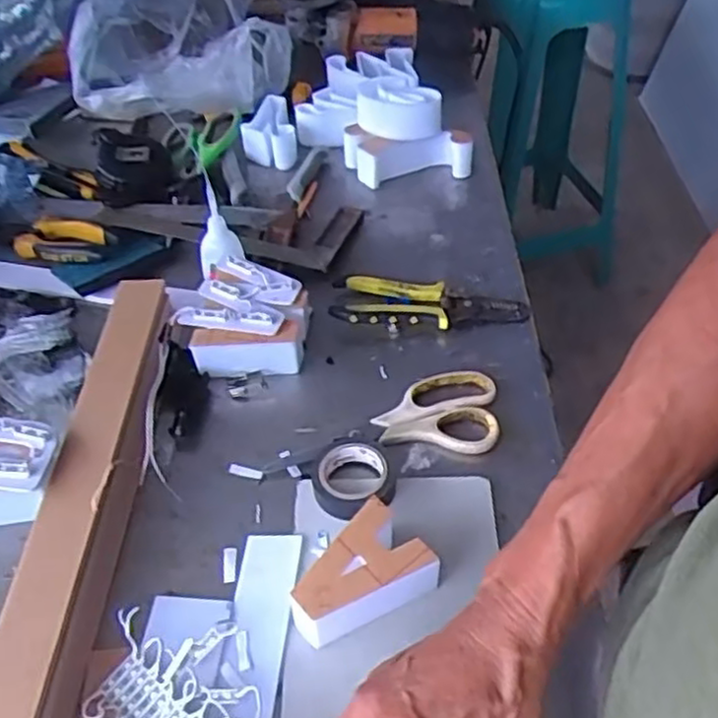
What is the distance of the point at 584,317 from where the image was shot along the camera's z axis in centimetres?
172.3

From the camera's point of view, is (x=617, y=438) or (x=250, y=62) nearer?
(x=617, y=438)

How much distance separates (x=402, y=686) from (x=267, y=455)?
249mm

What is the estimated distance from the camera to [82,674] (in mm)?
450

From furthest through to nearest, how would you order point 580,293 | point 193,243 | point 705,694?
point 580,293 > point 193,243 > point 705,694

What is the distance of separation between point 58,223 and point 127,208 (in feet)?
0.224

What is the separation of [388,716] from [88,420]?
330 millimetres

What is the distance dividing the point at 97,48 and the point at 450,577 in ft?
2.455

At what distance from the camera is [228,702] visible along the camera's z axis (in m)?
0.419

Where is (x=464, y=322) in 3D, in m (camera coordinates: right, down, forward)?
(0.093, -0.032, 0.644)

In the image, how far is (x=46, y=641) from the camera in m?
0.432

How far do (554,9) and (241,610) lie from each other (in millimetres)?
1284

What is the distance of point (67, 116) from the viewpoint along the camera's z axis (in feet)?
2.969

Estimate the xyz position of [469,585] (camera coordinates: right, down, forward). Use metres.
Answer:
(0.073, 0.149, 0.483)

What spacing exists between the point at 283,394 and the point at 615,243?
1.374 meters

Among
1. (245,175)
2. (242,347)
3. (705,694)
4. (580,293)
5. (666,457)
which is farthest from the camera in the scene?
(580,293)

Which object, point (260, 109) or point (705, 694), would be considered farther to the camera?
point (260, 109)

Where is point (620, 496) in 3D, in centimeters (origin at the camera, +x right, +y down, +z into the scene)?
(12.6, 6.6, 35.3)

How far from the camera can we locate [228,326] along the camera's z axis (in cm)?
59.1

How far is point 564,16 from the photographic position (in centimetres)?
137.3

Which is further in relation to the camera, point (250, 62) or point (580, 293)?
point (580, 293)

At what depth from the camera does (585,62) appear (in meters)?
1.761

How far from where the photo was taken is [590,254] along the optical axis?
1749 mm
